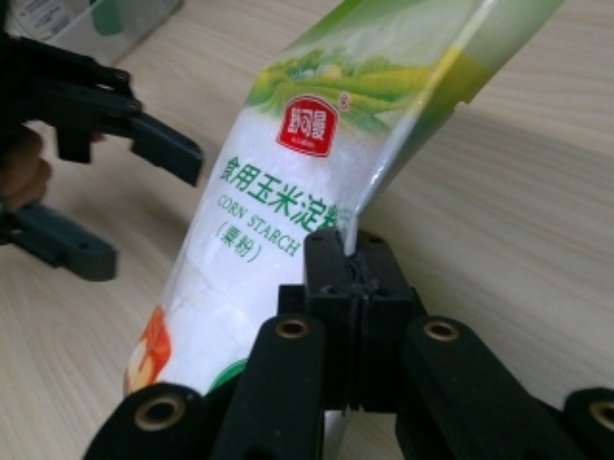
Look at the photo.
> How much further from the lens than the bag near (279, 202) is pixel (551, 158)? I need it in inches. Leave out the unit.
4.0
> What's the z-distance of pixel (405, 397) from the camera? I need it in inches. Leave out the unit.
2.7
> Does pixel (142, 140) fall at a range of less than 17 inches from the camera?
Yes
> Find the depth of pixel (150, 246). I need it in inches. Leave out the unit.
10.3
> Along the viewing direction, how far away is pixel (359, 73)? I need it in inches. Leave out the unit.
3.9
> Do you think pixel (60, 370) or pixel (538, 351) is closer to the camera?
pixel (538, 351)
